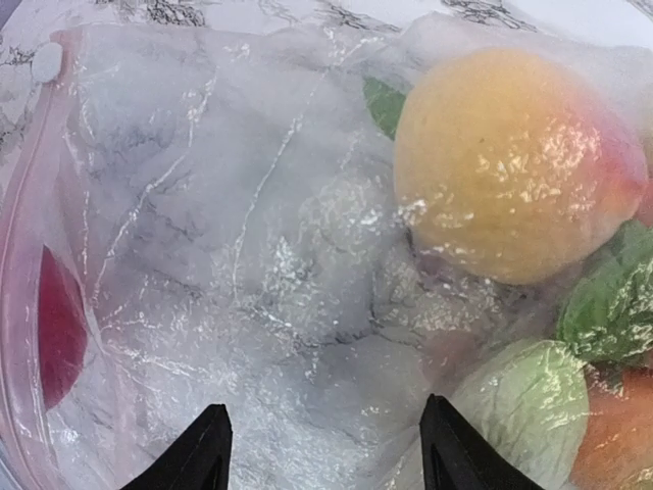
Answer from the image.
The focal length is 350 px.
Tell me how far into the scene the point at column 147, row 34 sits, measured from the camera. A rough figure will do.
approx. 7 inches
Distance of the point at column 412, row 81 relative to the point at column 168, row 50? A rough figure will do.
approx. 6 inches
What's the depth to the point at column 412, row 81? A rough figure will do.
approx. 6 inches
